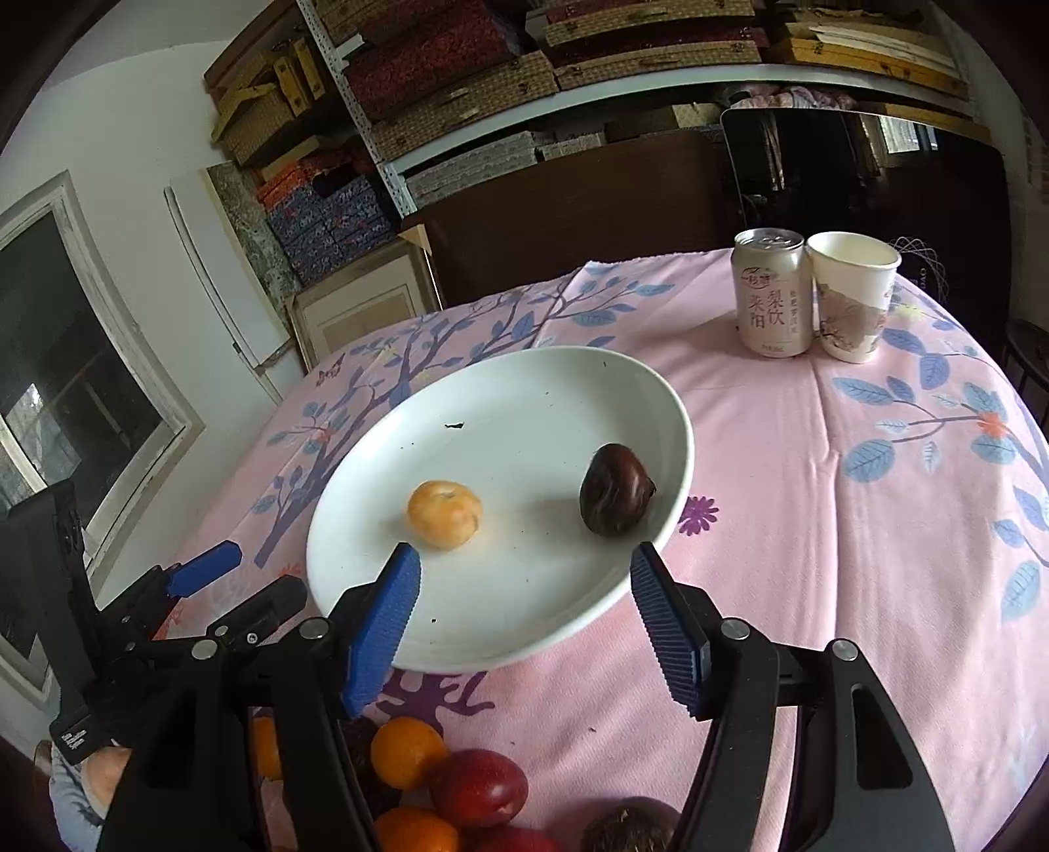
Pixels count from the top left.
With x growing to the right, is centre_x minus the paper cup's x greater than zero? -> no
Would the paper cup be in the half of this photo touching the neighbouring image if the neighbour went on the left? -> no
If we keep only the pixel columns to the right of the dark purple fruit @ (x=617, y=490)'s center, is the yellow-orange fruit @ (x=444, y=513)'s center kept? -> no
